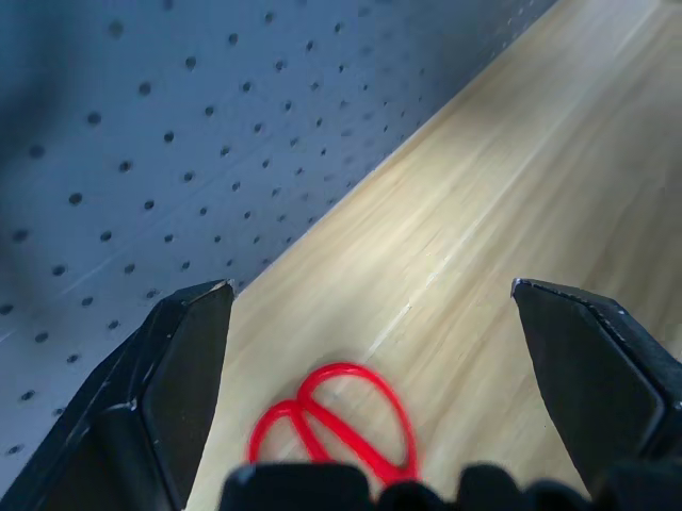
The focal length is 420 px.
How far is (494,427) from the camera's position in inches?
9.10

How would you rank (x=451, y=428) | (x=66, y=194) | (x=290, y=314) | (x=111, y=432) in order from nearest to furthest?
(x=111, y=432) → (x=66, y=194) → (x=451, y=428) → (x=290, y=314)

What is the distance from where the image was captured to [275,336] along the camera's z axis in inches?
10.83

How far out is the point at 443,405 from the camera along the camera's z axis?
0.791 feet

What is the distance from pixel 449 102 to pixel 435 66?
58 millimetres

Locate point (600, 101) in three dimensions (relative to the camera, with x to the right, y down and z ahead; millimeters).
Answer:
(240, -146, 386)

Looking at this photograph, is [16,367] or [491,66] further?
[491,66]

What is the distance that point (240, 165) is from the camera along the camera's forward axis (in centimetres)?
23.6

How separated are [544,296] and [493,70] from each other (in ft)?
1.325

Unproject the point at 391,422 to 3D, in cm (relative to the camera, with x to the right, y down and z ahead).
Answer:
(2.9, 9.3, 23.8)

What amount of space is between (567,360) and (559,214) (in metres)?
0.265

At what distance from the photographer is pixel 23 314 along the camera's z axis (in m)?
0.183

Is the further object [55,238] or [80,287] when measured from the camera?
[80,287]

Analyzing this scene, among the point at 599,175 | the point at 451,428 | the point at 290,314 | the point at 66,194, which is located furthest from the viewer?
the point at 599,175

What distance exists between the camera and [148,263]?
22.0cm

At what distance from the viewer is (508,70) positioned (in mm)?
425

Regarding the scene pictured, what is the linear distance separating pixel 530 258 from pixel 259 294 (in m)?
0.190

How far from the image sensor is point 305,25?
0.220 metres

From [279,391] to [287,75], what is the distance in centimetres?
18.2

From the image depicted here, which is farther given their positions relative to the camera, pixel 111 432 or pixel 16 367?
pixel 16 367

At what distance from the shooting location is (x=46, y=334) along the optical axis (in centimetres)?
19.7

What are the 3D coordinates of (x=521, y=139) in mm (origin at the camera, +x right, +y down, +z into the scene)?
(156, -103, 363)

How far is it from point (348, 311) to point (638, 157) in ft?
0.893
